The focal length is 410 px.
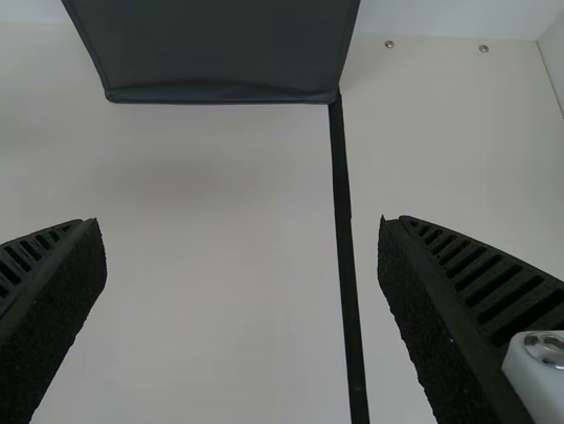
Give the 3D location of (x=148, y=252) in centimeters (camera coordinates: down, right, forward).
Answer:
(4.4, -14.4, 43.9)

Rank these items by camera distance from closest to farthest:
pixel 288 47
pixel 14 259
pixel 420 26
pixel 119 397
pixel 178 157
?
1. pixel 14 259
2. pixel 119 397
3. pixel 288 47
4. pixel 178 157
5. pixel 420 26

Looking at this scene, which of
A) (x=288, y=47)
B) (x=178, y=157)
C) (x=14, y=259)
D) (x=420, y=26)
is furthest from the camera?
(x=420, y=26)

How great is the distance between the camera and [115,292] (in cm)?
41.9

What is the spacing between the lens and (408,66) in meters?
0.573

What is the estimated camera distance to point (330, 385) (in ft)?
1.311

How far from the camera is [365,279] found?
17.52 inches

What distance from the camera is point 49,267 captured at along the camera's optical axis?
0.088m

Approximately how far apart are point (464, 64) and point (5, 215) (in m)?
0.619

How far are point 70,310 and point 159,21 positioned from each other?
1.247 feet

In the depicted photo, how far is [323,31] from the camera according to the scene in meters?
0.428

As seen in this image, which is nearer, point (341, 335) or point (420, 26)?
point (341, 335)

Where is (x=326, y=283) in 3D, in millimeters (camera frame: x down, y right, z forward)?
(75, 47, 440)

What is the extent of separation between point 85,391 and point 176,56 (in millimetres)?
353

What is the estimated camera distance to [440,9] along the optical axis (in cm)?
55.9

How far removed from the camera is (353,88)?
1.803ft

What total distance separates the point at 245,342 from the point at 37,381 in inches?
13.54

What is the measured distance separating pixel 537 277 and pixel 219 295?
0.370 metres

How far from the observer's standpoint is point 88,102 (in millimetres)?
512

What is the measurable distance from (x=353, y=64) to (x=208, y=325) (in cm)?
39.3

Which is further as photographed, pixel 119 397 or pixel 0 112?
pixel 0 112

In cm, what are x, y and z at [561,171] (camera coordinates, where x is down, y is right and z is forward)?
(-5.1, 35.1, 52.1)

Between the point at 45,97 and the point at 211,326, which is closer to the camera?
the point at 211,326
